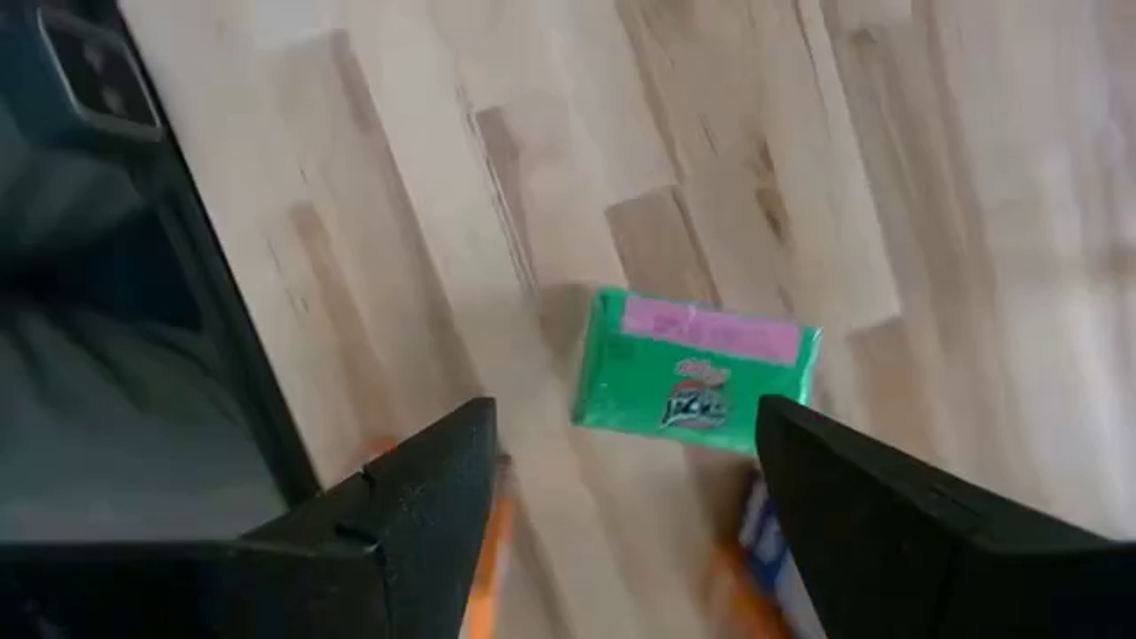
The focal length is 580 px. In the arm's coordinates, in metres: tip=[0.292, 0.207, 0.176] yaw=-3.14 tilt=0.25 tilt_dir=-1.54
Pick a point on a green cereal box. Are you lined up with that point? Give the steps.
Green cereal box: pixel (684, 361)
Going straight down, the gripper lands at: (616, 357)
Offset right in the picture ≈ 0.020 m
Offset up in the picture ≈ -0.001 m
Picture right, in the arm's axes = (cos(yaw), sin(yaw)) = (cos(-3.14), sin(-3.14)) = (-1.000, -0.002)
Picture up, in the arm's axes = (-sin(yaw), cos(yaw)) = (0.002, -1.000)
Move = offset right · picture right + offset up · picture up = 0.020 · (-1.000, -0.002) + (-0.001) · (0.002, -1.000) = (-0.020, 0.001) m
Target = tip + move = (0.292, 0.207) + (-0.020, 0.001) = (0.272, 0.208) m
Length of the move = √((-0.020)² + 0.001²) = 0.02002 m
Lined up (within 0.02 m)? 0.02002 ≥ 0.02, so no
